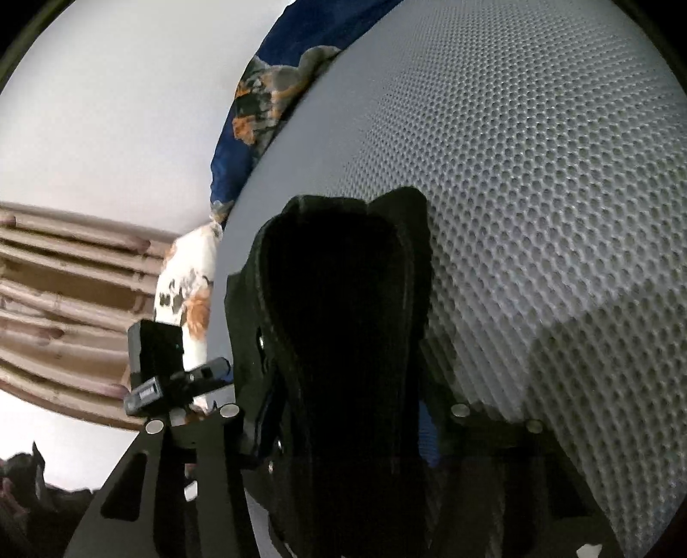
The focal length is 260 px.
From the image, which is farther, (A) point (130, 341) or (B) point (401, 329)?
(A) point (130, 341)

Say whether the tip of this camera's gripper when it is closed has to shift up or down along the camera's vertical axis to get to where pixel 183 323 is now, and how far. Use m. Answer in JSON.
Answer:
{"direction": "down", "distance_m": 0.067}

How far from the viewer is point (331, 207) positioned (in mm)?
99

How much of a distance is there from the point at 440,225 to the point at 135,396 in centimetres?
31.7

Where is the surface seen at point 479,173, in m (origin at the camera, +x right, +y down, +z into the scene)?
(0.060, -0.051, 0.095)

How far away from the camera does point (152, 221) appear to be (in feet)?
3.12

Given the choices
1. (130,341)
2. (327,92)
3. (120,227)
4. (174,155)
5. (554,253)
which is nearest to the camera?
(554,253)

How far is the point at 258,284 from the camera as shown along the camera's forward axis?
8.6 centimetres

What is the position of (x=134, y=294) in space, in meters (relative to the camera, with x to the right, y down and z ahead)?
(-0.938, 0.013, 0.925)

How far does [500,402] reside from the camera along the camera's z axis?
72mm

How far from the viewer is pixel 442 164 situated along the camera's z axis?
0.371ft

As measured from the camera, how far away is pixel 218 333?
54.3 cm

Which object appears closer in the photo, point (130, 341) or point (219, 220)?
point (130, 341)

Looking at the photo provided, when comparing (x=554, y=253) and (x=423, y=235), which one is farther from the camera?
(x=423, y=235)

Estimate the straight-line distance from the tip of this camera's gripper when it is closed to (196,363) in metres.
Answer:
0.74

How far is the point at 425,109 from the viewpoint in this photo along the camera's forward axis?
5.10 inches

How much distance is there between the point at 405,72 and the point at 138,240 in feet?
4.20

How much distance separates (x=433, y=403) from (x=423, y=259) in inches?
2.43

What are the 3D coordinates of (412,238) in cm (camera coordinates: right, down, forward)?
(3.2, -2.4, 11.6)

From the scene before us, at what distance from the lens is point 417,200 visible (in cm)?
12.1

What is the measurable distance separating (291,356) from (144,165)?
0.93m

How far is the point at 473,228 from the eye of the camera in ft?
0.31

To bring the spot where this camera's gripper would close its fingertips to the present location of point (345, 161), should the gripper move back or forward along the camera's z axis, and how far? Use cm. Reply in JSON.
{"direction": "forward", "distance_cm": 6.8}

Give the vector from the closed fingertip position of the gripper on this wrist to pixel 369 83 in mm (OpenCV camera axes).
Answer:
(25, -235, 64)

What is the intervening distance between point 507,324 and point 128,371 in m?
1.35

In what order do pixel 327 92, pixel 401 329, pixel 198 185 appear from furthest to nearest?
pixel 198 185 > pixel 327 92 > pixel 401 329

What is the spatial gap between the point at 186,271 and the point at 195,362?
0.31 m
